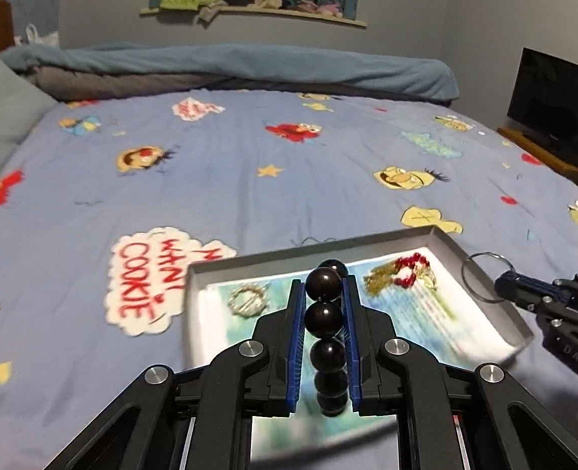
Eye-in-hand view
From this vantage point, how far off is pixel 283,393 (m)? about 0.066 metres
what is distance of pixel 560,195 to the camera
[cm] about 53.1 centimetres
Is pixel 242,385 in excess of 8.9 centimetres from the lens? no
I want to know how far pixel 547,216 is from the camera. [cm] about 45.2 centimetres
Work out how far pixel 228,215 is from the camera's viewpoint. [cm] about 41.4 centimetres
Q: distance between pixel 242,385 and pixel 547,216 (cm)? about 64.3 centimetres
